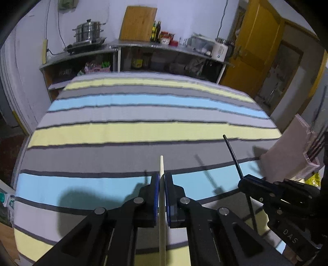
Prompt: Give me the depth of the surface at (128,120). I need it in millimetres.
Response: Its depth is about 223 mm.

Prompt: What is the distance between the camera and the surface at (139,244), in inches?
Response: I'd estimate 4.2 in.

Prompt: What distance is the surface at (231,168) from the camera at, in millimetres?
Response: Somewhere near 195 mm.

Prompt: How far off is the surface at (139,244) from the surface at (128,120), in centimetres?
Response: Looks like 19.9 cm.

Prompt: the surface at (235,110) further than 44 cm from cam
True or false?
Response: False

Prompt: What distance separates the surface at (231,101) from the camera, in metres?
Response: 0.379 m or so.

